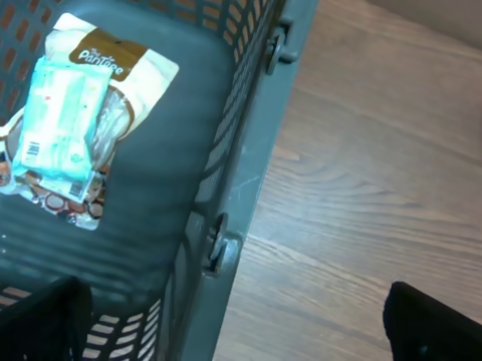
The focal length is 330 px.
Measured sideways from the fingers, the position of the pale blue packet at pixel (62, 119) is 18 cm left.
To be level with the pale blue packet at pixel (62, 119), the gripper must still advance 27 cm.
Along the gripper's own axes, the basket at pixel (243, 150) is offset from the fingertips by 1 cm right, 1 cm up and 8 cm forward.
